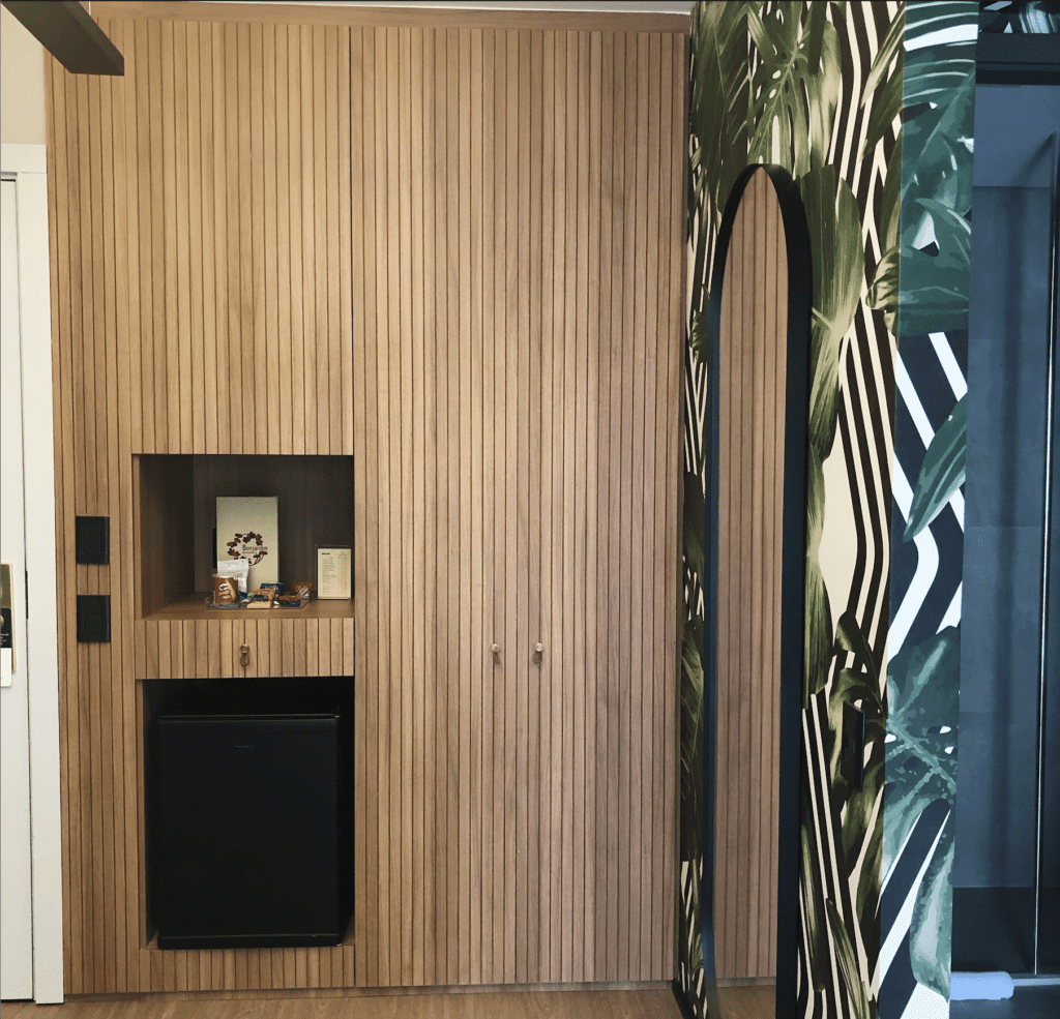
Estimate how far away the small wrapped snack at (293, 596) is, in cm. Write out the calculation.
Edges: (275, 595), (310, 594)
Real span ~ 10.2 cm
Apparent span = sqrt((310 - 275)**2 + (595 - 594)**2) = 35 px
Focal length ~ 910 px
Depth = focal length * real span / apparent span = 910 * 10.2 / 35 = 265.2 cm
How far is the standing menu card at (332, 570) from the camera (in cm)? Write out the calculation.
Edges: (333, 547), (333, 599)
Real span ~ 15.2 cm
Apparent span = 599 - 547 = 52 px
Depth = focal length * real span / apparent span = 910 * 15.2 / 52 = 266.0 cm
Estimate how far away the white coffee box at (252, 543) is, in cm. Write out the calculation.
Edges: (249, 496), (249, 592)
Real span ~ 28.8 cm
Apparent span = 592 - 496 = 96 px
Depth = focal length * real span / apparent span = 910 * 28.8 / 96 = 273.0 cm
